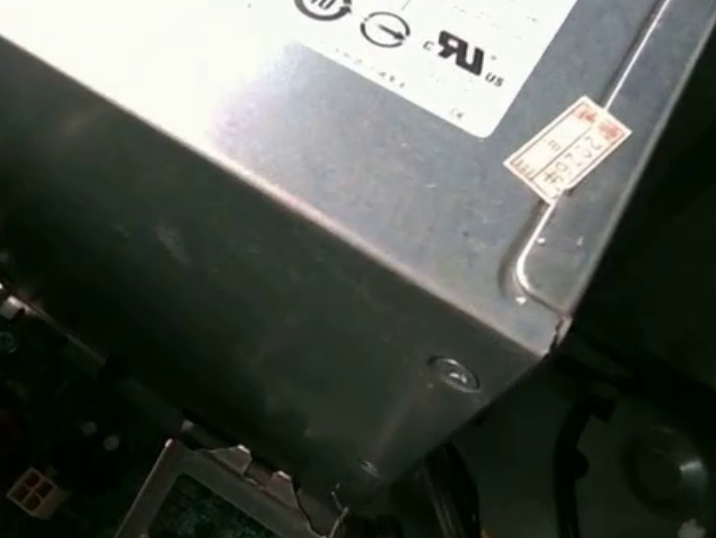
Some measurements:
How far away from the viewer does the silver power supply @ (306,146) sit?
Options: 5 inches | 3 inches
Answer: 3 inches
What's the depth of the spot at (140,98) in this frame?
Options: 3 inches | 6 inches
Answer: 3 inches
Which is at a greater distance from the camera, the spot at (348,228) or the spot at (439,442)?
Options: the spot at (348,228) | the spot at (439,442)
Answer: the spot at (439,442)
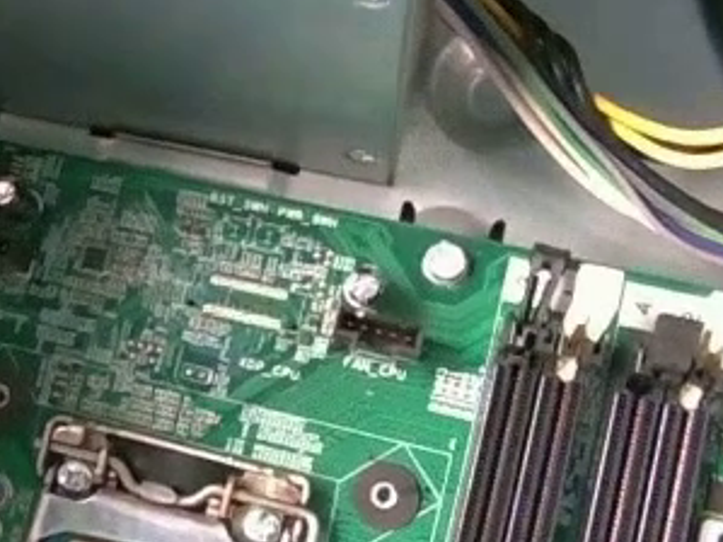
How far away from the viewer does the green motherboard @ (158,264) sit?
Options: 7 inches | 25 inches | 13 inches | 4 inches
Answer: 7 inches
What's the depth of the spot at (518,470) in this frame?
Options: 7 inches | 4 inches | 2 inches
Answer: 7 inches
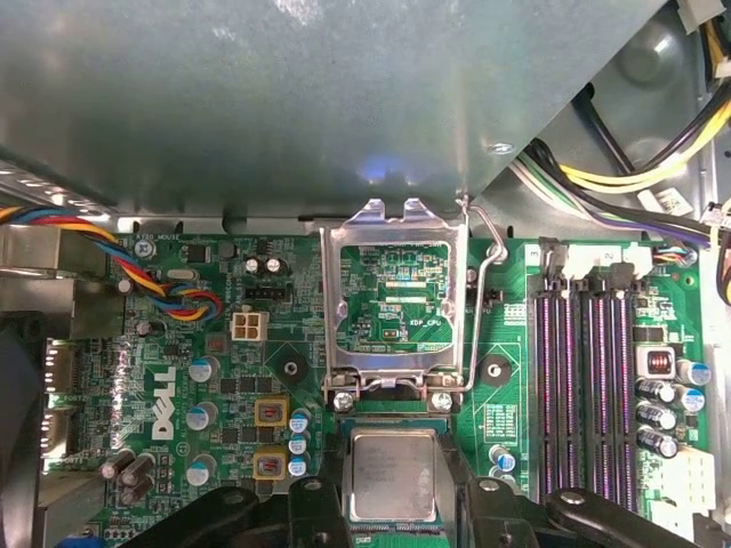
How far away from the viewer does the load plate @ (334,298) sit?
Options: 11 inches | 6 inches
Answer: 6 inches
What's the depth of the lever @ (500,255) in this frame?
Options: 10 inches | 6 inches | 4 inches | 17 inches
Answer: 6 inches
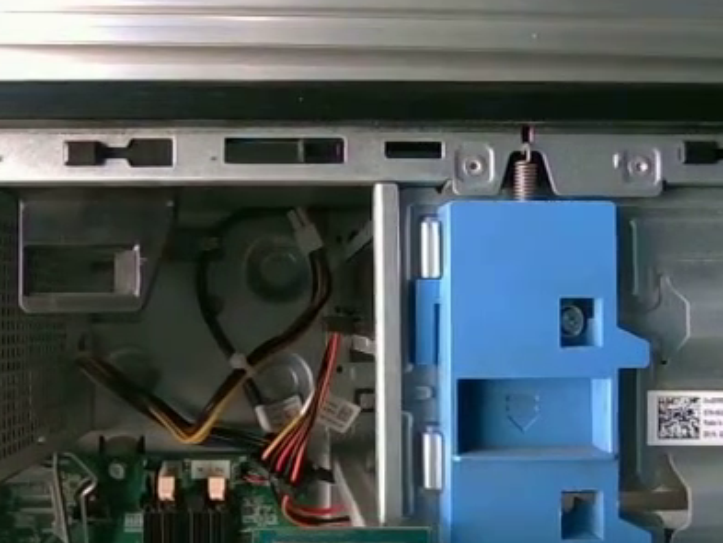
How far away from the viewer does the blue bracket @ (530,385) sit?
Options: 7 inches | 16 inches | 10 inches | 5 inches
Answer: 7 inches
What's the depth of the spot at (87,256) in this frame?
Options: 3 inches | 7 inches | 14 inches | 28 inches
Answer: 7 inches
